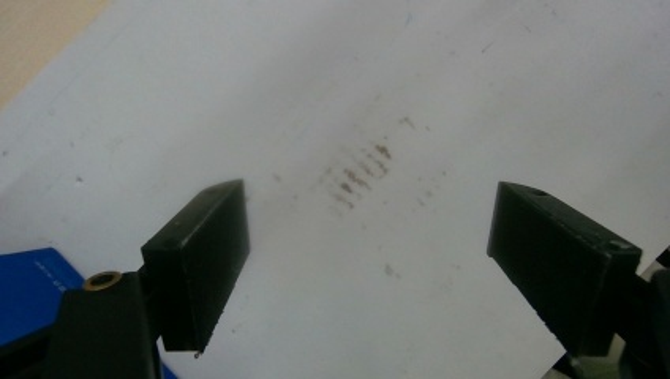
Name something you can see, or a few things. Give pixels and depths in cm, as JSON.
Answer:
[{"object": "box", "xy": [30, 285], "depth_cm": 24.9}]

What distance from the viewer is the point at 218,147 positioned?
0.299m

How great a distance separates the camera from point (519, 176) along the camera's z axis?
0.983 feet

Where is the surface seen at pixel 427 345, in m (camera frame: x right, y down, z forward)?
(0.080, 0.135, 0.297)

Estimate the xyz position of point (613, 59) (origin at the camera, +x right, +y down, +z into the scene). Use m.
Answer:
(0.247, -0.116, 0.301)

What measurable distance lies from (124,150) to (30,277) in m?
0.117

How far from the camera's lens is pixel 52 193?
0.298m

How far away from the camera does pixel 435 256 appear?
0.298 m

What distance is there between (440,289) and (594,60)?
0.803 ft

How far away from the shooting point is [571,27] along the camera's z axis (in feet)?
0.991

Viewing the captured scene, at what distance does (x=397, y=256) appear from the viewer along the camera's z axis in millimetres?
298

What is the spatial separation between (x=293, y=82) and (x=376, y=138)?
0.088m

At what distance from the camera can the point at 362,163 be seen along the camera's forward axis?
0.982ft

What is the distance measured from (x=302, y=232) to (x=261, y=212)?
4.0cm

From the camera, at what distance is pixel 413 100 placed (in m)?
0.301
